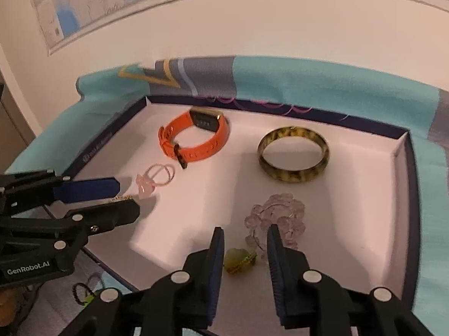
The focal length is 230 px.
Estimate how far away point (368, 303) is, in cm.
6.4
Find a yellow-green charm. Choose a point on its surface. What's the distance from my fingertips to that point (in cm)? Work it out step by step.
Where the fingertips would meet: pixel (246, 240), depth: about 12.9 cm
Yellow-green charm: pixel (238, 260), depth: about 13.4 cm
Ahead = object depth - fingertip depth = 13.4 - 12.9 = 0.5 cm
Right of the fingertips: about -0.4 cm
Down from the fingertips: about 1.4 cm
Distance = sqrt(ahead^2 + right^2 + down^2) = sqrt(0.5^2 + (-0.4)^2 + 1.4^2) = 1.5 cm
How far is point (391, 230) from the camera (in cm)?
14.0
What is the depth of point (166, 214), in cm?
17.8
